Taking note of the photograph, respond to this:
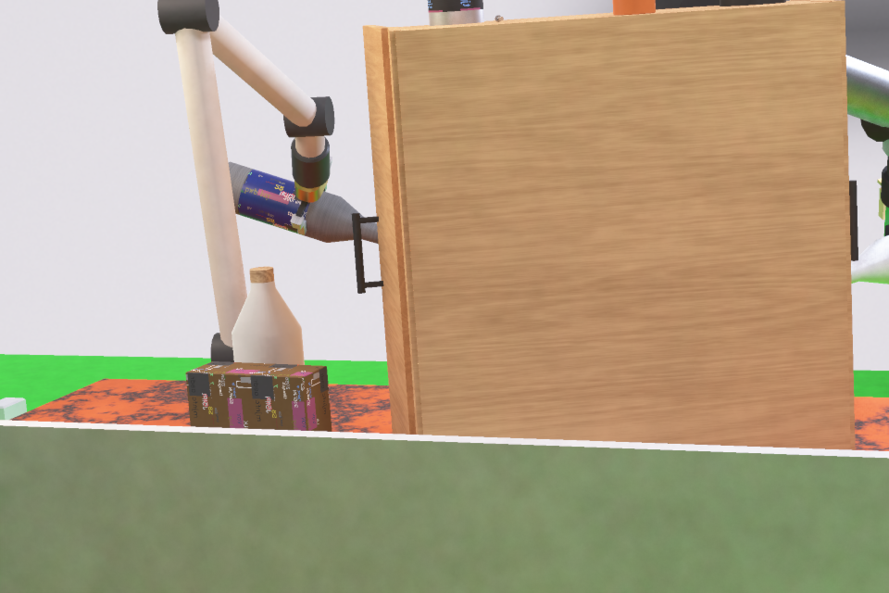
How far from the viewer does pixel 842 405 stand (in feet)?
6.353

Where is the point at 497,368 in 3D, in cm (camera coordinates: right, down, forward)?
(5.9, 8.0, 191.1)

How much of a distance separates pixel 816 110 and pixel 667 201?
0.190 meters

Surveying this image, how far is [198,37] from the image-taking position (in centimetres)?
212.4

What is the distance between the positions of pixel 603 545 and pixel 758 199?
20.69 inches

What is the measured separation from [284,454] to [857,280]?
1.373m

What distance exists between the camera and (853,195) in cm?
227.9

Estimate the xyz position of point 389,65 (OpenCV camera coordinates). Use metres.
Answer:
(-0.066, -0.276, 2.047)

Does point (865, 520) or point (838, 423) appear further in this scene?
point (838, 423)

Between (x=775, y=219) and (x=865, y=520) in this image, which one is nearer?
(x=865, y=520)

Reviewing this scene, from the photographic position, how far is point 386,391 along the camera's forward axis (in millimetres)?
2795

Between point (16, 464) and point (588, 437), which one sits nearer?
point (16, 464)

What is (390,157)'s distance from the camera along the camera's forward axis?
2.065 meters

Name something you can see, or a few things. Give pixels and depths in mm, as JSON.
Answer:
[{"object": "bottle", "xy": [284, 203], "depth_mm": 2658}]

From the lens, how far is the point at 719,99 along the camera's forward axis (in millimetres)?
1869

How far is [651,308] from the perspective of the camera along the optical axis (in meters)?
1.907

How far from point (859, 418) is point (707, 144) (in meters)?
0.725

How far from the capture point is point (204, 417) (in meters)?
2.034
